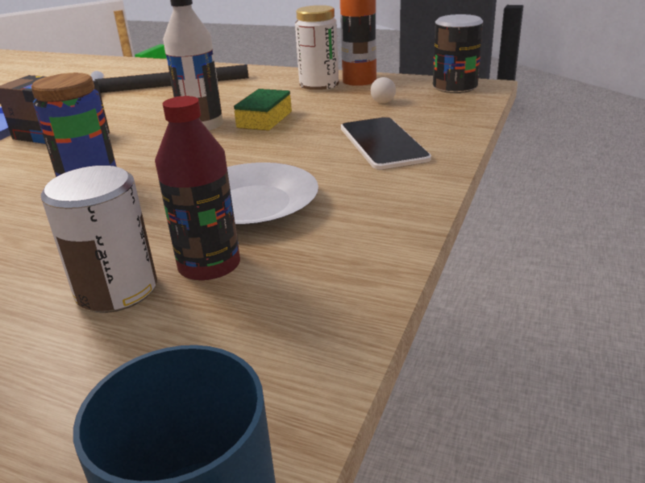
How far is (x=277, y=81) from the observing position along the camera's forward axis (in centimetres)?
110.0

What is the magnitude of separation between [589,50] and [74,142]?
3497 millimetres

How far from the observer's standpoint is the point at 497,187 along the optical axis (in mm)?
2495

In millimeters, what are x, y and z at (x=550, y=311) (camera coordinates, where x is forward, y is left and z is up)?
(1793, -671, -208)

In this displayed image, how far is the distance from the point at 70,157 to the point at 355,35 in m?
0.52

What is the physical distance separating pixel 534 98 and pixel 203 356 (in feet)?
11.25

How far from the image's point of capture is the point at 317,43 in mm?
986

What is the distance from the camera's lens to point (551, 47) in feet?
12.27

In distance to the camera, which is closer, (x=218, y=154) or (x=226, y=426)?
(x=226, y=426)

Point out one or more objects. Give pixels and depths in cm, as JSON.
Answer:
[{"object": "phone", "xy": [384, 143], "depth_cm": 80.4}, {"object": "jar", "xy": [317, 48], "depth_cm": 99.1}]

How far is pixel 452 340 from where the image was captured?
1709 millimetres

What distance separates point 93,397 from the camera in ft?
1.01

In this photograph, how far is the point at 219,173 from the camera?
52.7 centimetres

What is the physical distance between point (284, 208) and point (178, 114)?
0.20 m

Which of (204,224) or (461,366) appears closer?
(204,224)

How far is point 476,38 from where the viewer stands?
951 millimetres

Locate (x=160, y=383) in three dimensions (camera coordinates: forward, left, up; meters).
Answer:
(0.344, 0.091, -0.080)

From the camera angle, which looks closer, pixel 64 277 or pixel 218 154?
pixel 218 154
